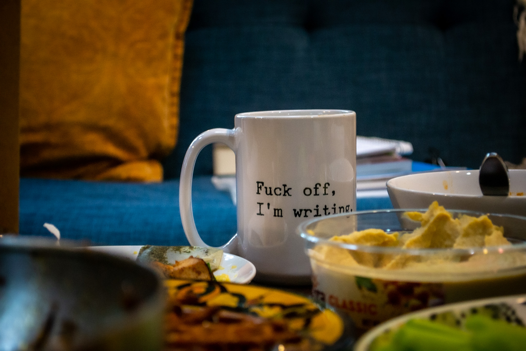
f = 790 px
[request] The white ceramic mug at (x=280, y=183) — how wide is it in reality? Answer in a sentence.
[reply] In reality, the white ceramic mug at (x=280, y=183) is 120 millimeters wide.
